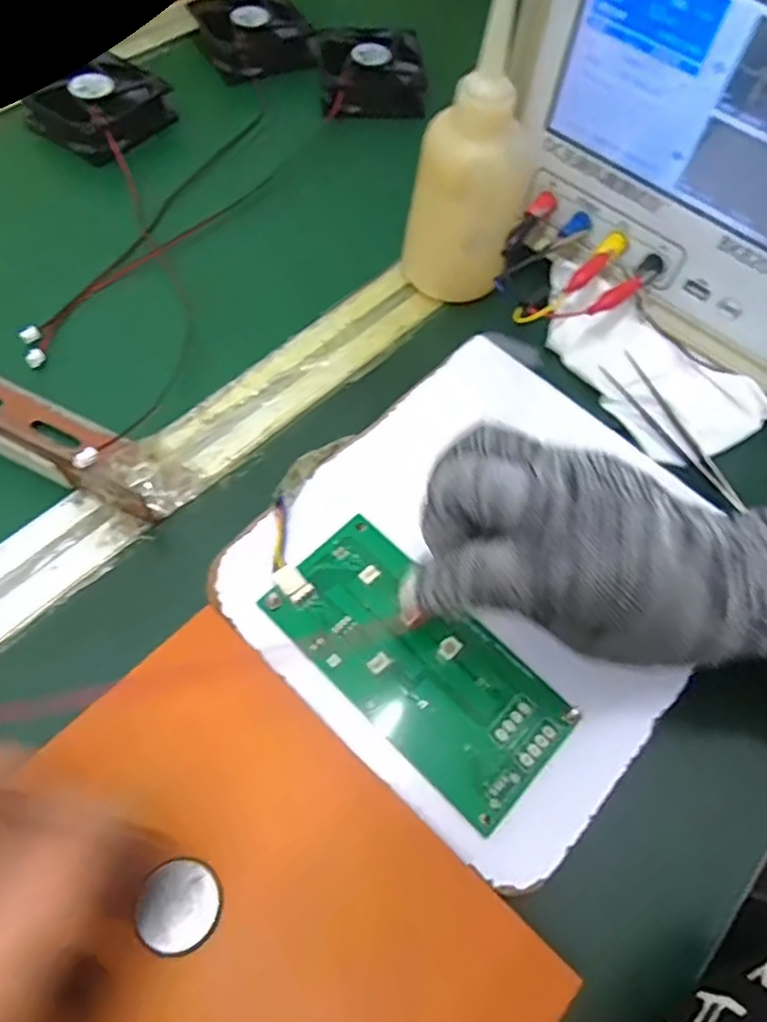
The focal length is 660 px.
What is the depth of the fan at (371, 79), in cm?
50.6
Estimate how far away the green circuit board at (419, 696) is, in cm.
28.3
